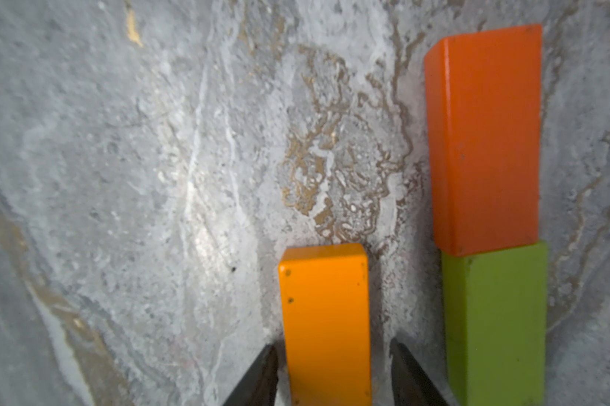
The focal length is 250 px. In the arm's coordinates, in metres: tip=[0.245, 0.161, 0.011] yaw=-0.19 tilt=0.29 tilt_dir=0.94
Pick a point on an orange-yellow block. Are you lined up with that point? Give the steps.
Orange-yellow block: at (325, 331)
Going straight down, the gripper lands at: (337, 359)
Offset right in the picture ≈ -0.005 m
Offset up in the picture ≈ 0.019 m
Picture right, in the arm's axes = (cos(yaw), sin(yaw)) = (cos(-0.19), sin(-0.19)) = (0.982, -0.189)
Picture up, in the arm's axes = (-sin(yaw), cos(yaw)) = (0.189, 0.982)
Move = offset right × picture right + offset up × picture up = -0.005 × (0.982, -0.189) + 0.019 × (0.189, 0.982) = (-0.001, 0.020) m
Target = tip + move = (0.245, 0.161) + (-0.001, 0.020) = (0.244, 0.181) m
Length of the move = √((-0.001)² + 0.020²) = 0.02002 m
Lined up (within 0.02 m)? 0.02002 ≥ 0.02, so no
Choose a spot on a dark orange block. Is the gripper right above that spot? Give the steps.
Dark orange block: at (486, 139)
Going straight down, the gripper lands at: (337, 359)
Offset right in the picture ≈ 0.043 m
Offset up in the picture ≈ 0.075 m
Picture right, in the arm's axes = (cos(yaw), sin(yaw)) = (cos(-0.19), sin(-0.19)) = (0.982, -0.189)
Picture up, in the arm's axes = (-sin(yaw), cos(yaw)) = (0.189, 0.982)
Move = offset right × picture right + offset up × picture up = 0.043 × (0.982, -0.189) + 0.075 × (0.189, 0.982) = (0.056, 0.066) m
Target = tip + move = (0.245, 0.161) + (0.056, 0.066) = (0.301, 0.227) m
Length of the move = √(0.056² + 0.066²) = 0.087 m
Lined up (within 0.02 m)? 0.087 ≥ 0.02, so no
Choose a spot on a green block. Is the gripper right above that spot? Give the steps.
Green block: at (495, 327)
Going straight down, the gripper lands at: (337, 359)
Offset right in the picture ≈ 0.052 m
Offset up in the picture ≈ 0.018 m
Picture right, in the arm's axes = (cos(yaw), sin(yaw)) = (cos(-0.19), sin(-0.19)) = (0.982, -0.189)
Picture up, in the arm's axes = (-sin(yaw), cos(yaw)) = (0.189, 0.982)
Move = offset right × picture right + offset up × picture up = 0.052 × (0.982, -0.189) + 0.018 × (0.189, 0.982) = (0.054, 0.008) m
Target = tip + move = (0.245, 0.161) + (0.054, 0.008) = (0.299, 0.169) m
Length of the move = √(0.054² + 0.008²) = 0.055 m
Lined up (within 0.02 m)? 0.055 ≥ 0.02, so no
